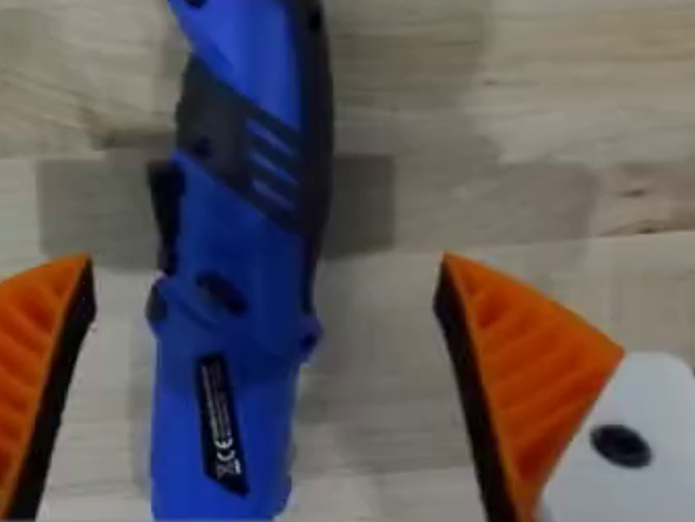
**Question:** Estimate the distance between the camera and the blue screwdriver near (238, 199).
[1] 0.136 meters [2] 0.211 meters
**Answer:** [2]

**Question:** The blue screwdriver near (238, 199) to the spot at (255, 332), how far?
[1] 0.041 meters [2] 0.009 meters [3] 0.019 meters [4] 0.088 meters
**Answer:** [1]

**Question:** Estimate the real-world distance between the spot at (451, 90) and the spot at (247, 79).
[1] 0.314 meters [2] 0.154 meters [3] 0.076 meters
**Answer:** [3]

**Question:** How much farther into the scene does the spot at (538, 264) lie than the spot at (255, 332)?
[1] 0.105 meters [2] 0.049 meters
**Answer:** [2]

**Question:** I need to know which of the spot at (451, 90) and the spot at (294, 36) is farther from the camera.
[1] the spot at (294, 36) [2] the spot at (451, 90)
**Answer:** [2]

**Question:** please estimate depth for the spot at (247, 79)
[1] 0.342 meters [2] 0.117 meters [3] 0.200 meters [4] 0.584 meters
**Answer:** [3]

